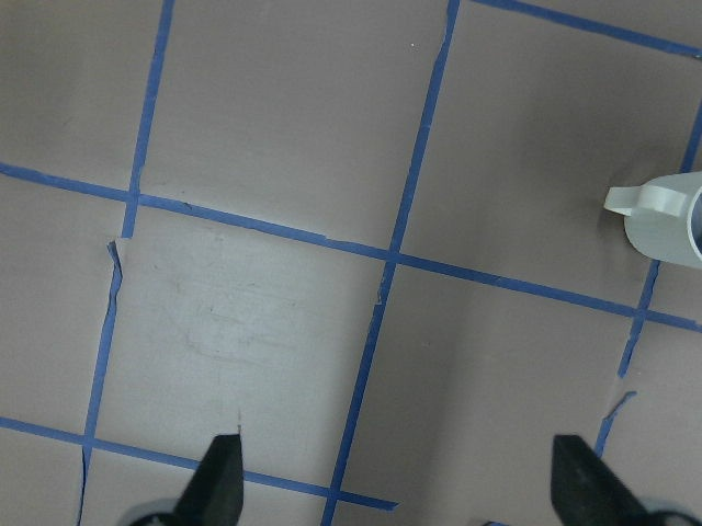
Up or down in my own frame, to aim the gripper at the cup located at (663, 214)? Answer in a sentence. For pointing at the cup located at (663, 214), the required vertical shift in the gripper frame is up.
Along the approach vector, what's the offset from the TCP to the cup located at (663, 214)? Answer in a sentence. The gripper's remaining advance to be level with the cup located at (663, 214) is 242 millimetres.
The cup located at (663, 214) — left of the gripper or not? No.
